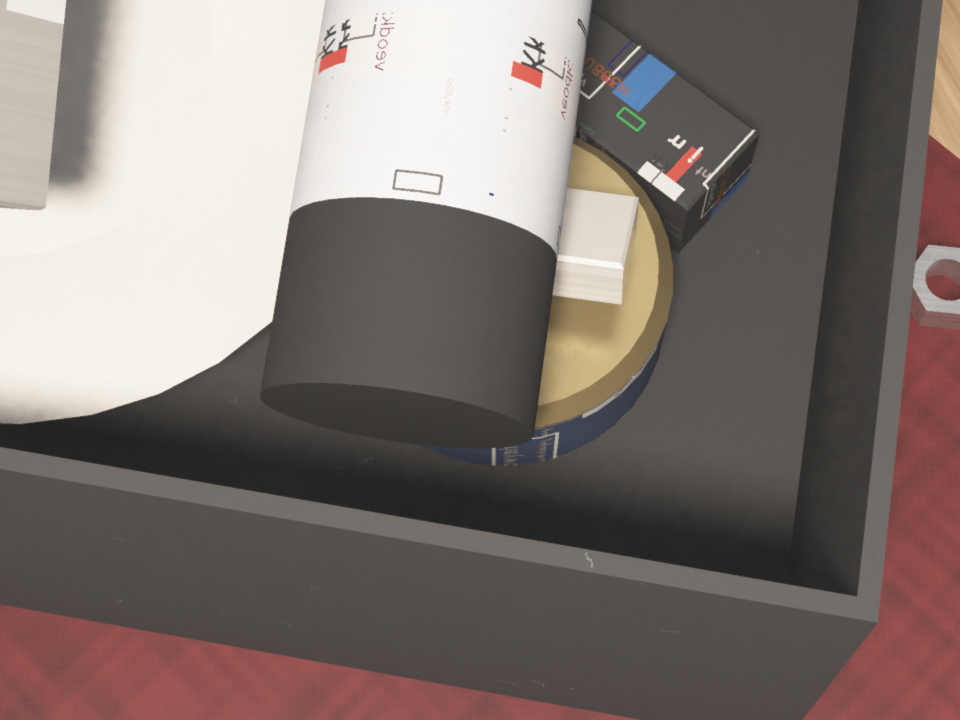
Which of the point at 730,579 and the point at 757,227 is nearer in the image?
the point at 730,579

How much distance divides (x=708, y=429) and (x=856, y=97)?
98 mm

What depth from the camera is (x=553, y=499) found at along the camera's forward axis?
485mm

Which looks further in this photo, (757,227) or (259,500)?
(757,227)

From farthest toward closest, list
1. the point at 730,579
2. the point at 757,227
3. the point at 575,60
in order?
the point at 757,227 → the point at 575,60 → the point at 730,579

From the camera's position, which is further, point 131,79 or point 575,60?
point 131,79

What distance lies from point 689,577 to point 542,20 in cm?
12.8

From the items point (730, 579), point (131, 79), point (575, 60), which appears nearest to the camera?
point (730, 579)

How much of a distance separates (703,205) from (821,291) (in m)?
0.041

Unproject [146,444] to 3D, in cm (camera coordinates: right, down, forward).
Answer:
(-8.6, 2.2, 49.1)

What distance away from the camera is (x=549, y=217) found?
409 millimetres

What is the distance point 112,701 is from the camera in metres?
0.468

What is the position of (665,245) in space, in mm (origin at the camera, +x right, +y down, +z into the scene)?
(47, -29, 477)

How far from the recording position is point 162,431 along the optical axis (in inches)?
19.37

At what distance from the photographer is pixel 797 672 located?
1.303ft

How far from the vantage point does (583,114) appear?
0.497 meters

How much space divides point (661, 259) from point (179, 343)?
121 mm

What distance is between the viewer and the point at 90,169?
476mm

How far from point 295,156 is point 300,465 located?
0.261ft

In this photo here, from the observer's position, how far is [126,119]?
0.481 metres

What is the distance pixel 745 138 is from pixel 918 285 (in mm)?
60

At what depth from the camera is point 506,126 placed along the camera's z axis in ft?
1.311

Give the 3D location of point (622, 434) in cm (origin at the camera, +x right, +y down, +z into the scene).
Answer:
(3.7, 1.9, 49.2)
